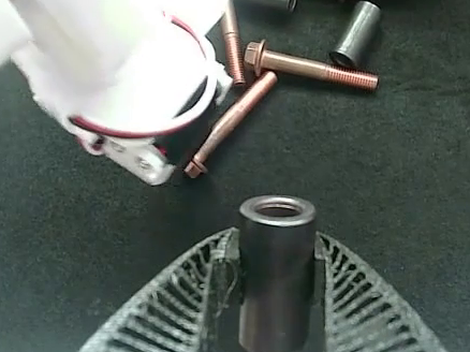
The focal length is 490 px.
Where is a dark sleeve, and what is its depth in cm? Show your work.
Location: (277, 284)
Edges: (243, 276), (314, 276)
Size in the image = 314 - 243 = 71 px
Real size ≈ 1.8 cm
Distance = focal length * real size / size in the image = 490 * 1.8 / 71 = 12.4 cm
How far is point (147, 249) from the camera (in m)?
0.274
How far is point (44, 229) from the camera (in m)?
0.289
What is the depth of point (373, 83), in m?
0.268
